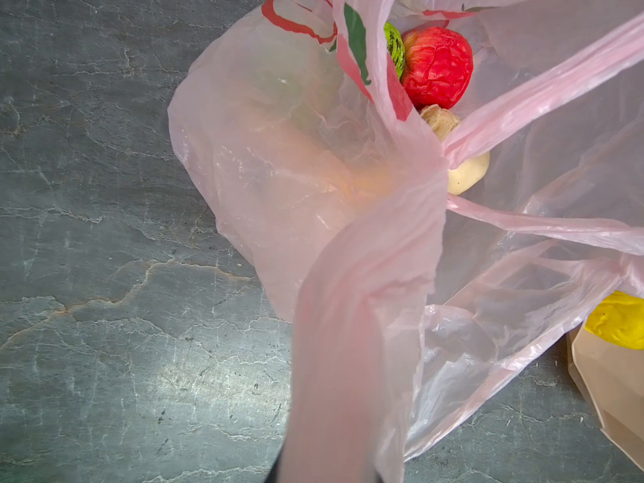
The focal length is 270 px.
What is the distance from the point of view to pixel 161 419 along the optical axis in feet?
0.718

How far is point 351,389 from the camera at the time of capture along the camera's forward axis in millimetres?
77

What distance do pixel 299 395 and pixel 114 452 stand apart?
0.225 meters

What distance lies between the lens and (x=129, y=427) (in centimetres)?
21.3

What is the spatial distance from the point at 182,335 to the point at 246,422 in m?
0.089

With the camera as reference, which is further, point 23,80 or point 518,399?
point 518,399

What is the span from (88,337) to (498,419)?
40.3 centimetres

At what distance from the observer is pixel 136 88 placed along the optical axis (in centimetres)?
22.3

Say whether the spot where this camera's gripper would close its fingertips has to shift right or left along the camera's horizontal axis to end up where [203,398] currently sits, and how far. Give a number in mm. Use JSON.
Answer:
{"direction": "left", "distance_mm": 98}

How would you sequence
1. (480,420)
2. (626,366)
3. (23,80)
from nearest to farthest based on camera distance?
(23,80) → (480,420) → (626,366)

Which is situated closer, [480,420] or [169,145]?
[169,145]

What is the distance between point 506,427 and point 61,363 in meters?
0.427

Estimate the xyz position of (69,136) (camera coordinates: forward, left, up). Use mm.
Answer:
(209, 197, 77)

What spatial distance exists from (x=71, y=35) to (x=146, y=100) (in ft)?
0.229

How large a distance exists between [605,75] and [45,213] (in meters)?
0.320

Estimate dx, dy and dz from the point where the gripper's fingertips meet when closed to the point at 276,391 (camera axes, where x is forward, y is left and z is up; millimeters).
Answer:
(146, 41, -77)

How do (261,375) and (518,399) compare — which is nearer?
(261,375)

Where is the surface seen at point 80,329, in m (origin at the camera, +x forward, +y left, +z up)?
(0.207, 0.182, -0.062)

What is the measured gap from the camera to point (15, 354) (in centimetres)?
19.6

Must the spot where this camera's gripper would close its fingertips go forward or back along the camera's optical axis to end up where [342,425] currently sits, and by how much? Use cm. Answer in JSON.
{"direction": "back", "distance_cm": 2.8}

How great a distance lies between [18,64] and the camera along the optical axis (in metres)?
0.202

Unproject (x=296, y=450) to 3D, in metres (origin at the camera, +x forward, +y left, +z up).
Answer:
(0.062, 0.006, -0.044)

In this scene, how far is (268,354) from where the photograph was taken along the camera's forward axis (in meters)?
0.243

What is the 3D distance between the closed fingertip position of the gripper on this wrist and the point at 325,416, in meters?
0.026

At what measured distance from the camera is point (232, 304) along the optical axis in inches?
9.31

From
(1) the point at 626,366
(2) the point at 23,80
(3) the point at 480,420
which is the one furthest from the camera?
(1) the point at 626,366

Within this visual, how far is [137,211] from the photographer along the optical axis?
0.220 meters
